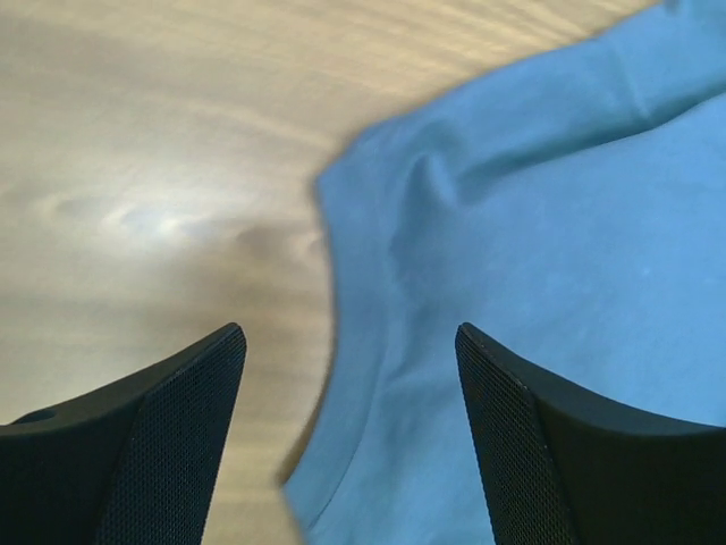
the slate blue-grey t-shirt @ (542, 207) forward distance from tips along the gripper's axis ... 12.1 cm
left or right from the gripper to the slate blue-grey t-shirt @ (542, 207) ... right
